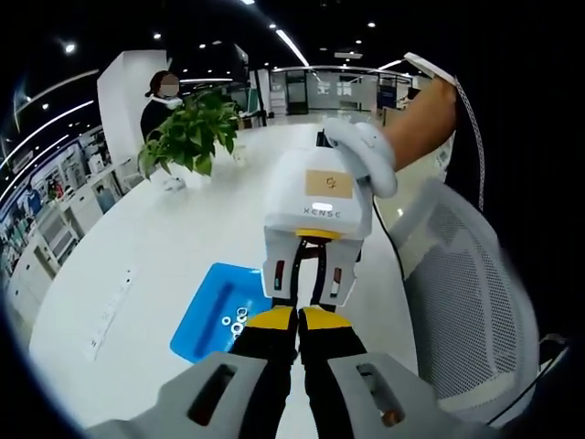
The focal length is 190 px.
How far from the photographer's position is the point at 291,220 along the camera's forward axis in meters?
0.101

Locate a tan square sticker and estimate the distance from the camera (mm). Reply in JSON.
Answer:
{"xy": [329, 182], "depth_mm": 101}

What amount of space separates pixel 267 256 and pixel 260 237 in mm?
265

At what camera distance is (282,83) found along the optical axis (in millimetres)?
5139

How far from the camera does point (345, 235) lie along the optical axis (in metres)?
0.106

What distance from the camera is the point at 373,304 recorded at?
27.3 centimetres

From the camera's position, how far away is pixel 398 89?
428.6cm

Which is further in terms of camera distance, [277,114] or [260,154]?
[277,114]

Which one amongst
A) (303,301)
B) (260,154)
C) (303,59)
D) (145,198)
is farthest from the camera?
(303,59)

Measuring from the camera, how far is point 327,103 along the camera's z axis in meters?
5.315

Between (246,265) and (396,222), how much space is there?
0.332 m

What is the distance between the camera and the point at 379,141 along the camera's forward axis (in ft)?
0.328

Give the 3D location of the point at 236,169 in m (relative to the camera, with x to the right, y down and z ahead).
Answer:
(-0.252, -0.215, 0.768)

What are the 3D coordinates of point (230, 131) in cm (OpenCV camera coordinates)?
(-21.5, -29.5, 56.3)

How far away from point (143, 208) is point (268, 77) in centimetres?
642.9

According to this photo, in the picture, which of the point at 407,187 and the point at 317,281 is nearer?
the point at 317,281

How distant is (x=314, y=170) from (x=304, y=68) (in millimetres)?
6642

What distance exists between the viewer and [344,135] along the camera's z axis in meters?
0.105
